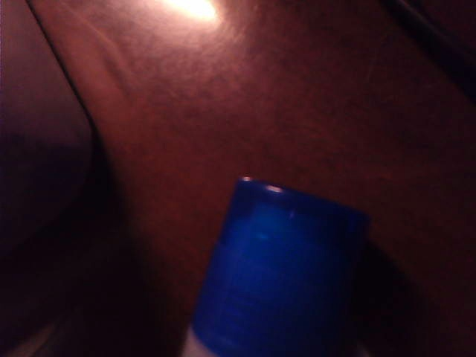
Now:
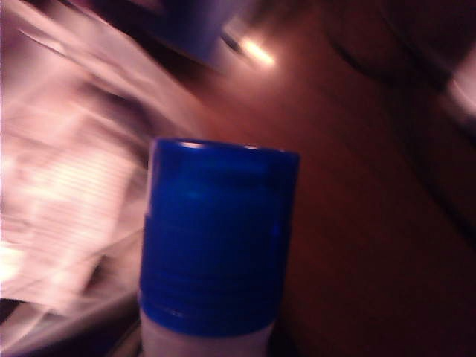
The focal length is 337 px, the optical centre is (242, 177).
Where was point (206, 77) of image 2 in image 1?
out of view
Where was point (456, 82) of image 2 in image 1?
out of view
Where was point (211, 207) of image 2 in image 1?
moved
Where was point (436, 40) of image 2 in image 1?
out of view
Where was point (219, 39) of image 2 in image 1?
out of view
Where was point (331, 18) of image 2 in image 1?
out of view
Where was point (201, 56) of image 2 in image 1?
out of view
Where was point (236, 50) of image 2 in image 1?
out of view
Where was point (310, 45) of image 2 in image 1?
out of view
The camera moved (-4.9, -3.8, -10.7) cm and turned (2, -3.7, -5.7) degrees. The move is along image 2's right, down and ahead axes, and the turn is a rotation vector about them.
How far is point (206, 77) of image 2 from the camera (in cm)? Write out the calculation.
In image 1: out of view, so can't triangulate
Depth ≈ 26.6 cm
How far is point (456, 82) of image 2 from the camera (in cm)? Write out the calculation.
In image 1: out of view, so can't triangulate
Depth ≈ 21.0 cm
